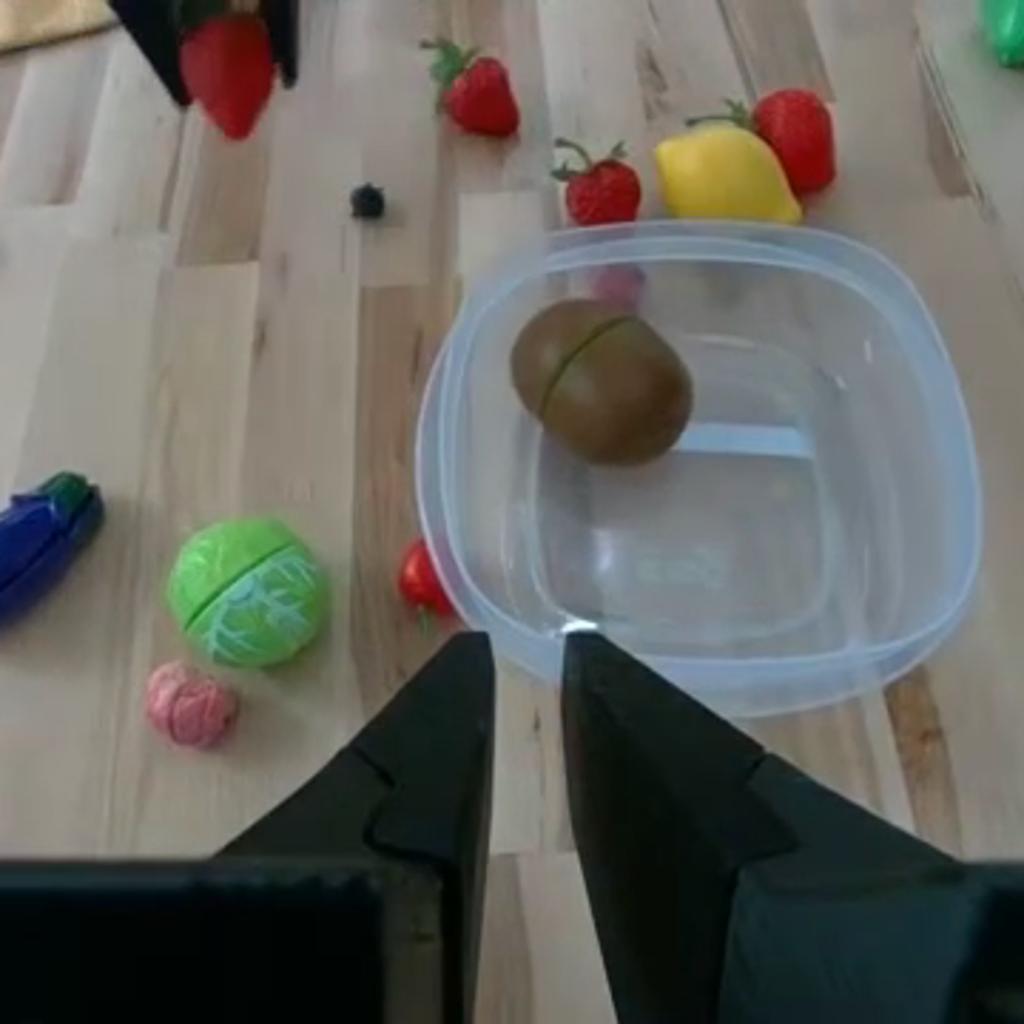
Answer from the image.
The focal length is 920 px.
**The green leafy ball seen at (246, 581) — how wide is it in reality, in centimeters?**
4.6 centimeters

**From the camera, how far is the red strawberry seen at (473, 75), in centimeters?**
40.8 centimeters

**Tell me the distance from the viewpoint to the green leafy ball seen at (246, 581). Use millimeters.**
292 millimeters

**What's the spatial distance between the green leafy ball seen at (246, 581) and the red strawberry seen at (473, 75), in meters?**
0.257 meters

